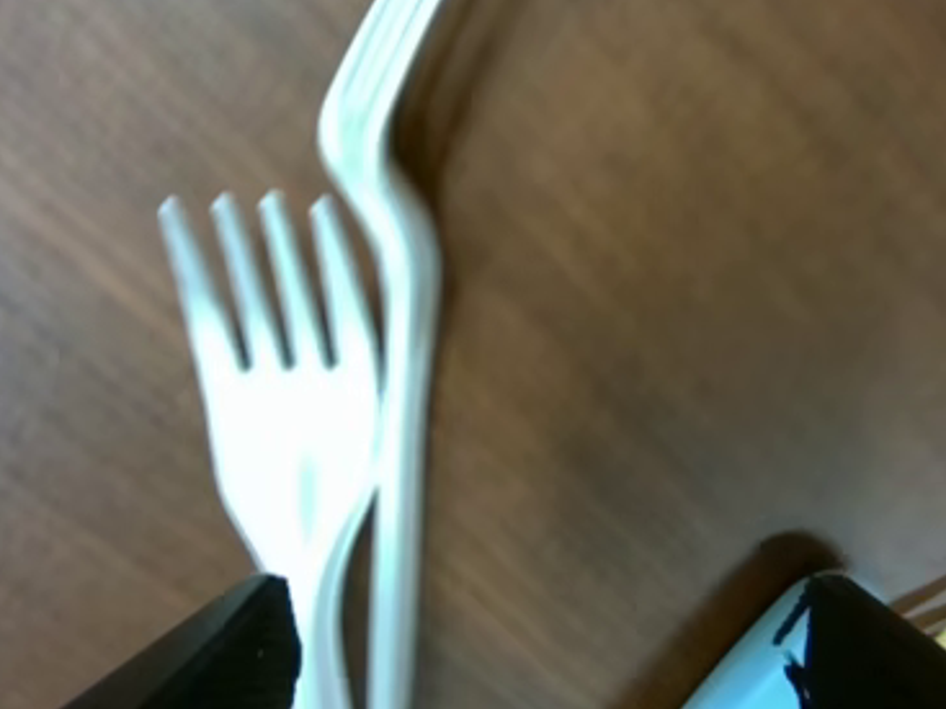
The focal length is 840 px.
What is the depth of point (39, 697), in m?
0.139
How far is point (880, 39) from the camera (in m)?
0.130
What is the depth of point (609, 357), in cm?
13.7
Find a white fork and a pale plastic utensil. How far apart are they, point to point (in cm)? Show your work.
White fork: pixel (362, 99), depth ~ 12.1 cm
Pale plastic utensil: pixel (287, 406), depth ~ 13.1 cm
Offset across the image ~ 4.7 cm
Depth offset = 13.1 - 12.1 = 1.0 cm
Total distance = sqrt(offset across the image**2 + depth offset**2) = sqrt(4.7**2 + 1.0**2) = 4.8 cm
